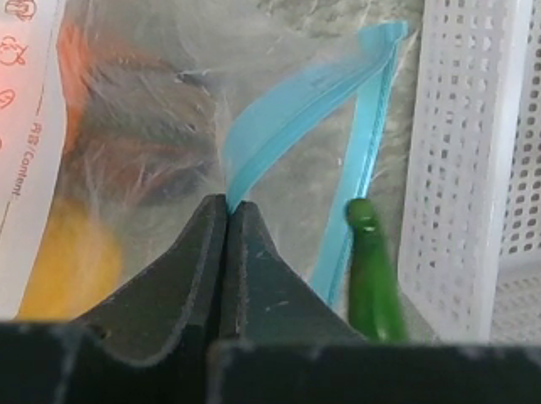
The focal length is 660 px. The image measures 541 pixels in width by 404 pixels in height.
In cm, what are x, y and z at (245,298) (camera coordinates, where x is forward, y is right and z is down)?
(9.0, -0.3, 1.3)

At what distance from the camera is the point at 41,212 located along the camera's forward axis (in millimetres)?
213

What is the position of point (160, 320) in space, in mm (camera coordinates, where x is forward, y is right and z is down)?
(82, -13, 14)

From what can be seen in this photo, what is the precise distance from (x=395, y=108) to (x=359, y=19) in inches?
2.49

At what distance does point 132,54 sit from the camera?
302mm

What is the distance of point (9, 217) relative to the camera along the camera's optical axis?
0.212 meters

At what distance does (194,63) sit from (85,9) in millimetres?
62

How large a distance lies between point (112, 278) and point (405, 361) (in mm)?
247

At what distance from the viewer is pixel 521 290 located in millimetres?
481

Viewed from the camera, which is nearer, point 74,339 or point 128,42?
point 74,339

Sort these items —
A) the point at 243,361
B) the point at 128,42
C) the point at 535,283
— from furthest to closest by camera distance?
the point at 535,283 → the point at 128,42 → the point at 243,361

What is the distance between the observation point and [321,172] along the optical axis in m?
0.387

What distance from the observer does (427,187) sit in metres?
0.396

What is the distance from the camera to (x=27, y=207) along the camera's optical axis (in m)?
0.212

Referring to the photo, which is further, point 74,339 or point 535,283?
point 535,283

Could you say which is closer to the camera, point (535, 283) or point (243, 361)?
point (243, 361)

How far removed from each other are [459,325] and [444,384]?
347 millimetres

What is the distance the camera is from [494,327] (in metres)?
0.444

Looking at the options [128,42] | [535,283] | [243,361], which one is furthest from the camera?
[535,283]

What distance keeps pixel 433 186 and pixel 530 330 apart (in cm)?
13.6

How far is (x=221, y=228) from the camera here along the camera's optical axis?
125 mm

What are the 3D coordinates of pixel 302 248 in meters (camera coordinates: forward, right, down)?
(0.396, 0.019, 0.027)

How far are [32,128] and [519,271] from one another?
39.2cm
